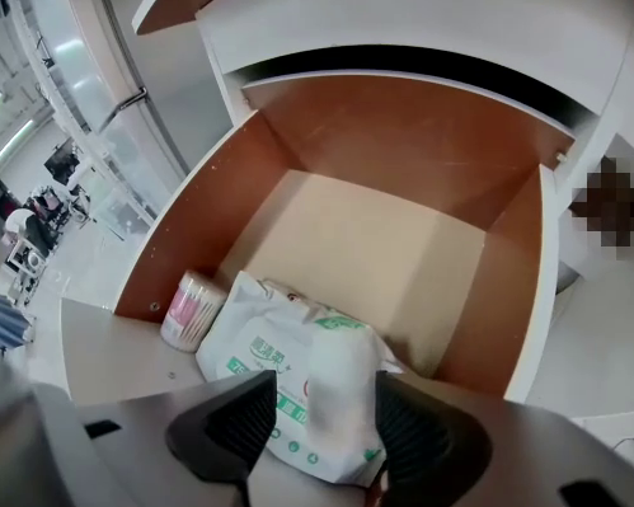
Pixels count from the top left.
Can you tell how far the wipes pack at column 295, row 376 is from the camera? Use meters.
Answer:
~0.125 meters
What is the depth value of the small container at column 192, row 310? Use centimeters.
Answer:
~17.5 centimeters
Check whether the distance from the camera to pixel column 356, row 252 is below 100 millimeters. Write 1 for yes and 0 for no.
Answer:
0
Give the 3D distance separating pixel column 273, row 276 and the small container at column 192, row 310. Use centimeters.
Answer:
~9.5 centimeters
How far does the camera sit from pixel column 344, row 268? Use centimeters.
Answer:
~19.3 centimeters
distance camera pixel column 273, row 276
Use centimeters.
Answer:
~21.3 centimeters
